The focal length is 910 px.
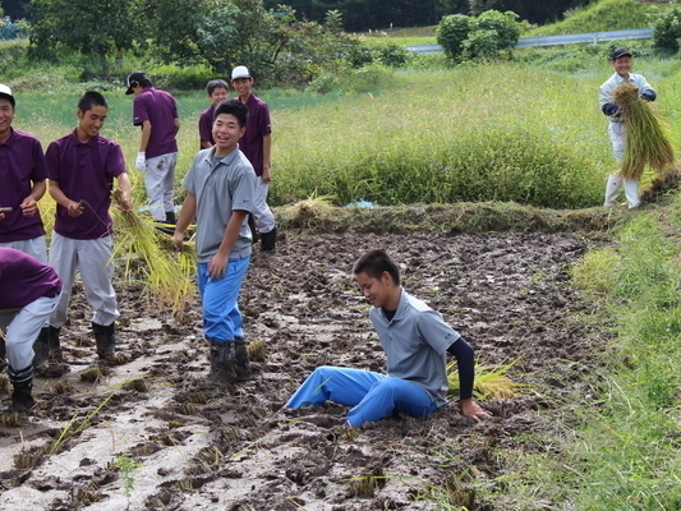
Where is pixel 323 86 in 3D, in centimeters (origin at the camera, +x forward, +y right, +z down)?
(2585, -47, -481)

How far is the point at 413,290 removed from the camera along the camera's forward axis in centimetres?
703

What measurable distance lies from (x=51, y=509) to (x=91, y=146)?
251 cm

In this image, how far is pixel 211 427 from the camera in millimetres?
4424

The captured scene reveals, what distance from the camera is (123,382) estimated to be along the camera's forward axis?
16.9 ft

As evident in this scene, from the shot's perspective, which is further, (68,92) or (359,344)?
(68,92)

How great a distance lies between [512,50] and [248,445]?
94.1 ft

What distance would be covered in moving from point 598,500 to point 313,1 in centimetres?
4753

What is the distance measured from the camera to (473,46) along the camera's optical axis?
30351 mm

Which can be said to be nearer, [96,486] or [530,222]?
[96,486]

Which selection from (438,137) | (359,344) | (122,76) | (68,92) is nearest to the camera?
(359,344)

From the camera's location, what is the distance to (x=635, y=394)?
13.3 ft

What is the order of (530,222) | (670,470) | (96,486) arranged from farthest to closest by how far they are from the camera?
1. (530,222)
2. (96,486)
3. (670,470)

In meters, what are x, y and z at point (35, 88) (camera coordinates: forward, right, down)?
(28.96, -9.69, -5.29)

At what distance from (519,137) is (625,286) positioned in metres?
4.63

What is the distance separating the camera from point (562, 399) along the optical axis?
4.53 m

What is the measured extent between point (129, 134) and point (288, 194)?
216 inches

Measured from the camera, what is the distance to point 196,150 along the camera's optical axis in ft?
39.8

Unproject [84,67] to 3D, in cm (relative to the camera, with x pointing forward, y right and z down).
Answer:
(3378, -946, -698)

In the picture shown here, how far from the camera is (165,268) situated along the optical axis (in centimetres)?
596

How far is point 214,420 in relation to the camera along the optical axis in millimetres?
4541

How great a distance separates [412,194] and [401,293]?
631 cm

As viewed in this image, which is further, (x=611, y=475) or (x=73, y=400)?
(x=73, y=400)
